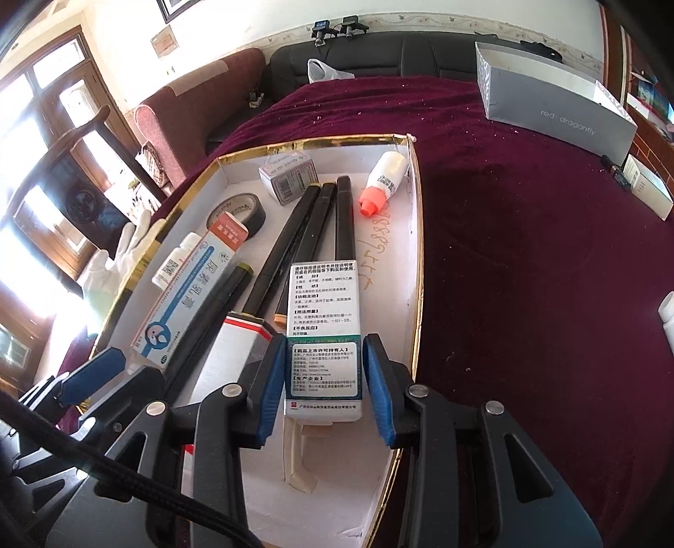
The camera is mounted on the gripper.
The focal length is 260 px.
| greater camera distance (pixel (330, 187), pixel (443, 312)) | pixel (330, 187) |
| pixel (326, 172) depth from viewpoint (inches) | 10 |
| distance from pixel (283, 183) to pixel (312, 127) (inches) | 8 |
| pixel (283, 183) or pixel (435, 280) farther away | pixel (283, 183) |
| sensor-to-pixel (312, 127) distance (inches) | 14 |
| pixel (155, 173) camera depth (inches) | 45 |
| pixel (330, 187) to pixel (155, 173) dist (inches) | 55 |
